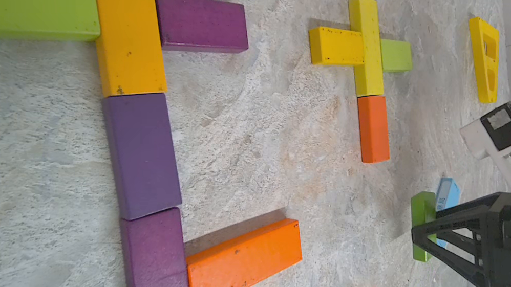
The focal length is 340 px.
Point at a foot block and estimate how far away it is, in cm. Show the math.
Pixel: (236, 264)
Edges: (234, 238), (253, 285)
Size in the image = sqrt((253 - 234)**2 + (285 - 238)**2) = 51 px
True size ~ 3.2 cm
Depth = focal length * true size / size in the image = 340 * 3.2 / 51 = 21.3 cm
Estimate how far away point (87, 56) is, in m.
0.176
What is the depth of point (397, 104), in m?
0.382
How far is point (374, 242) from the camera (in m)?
0.339
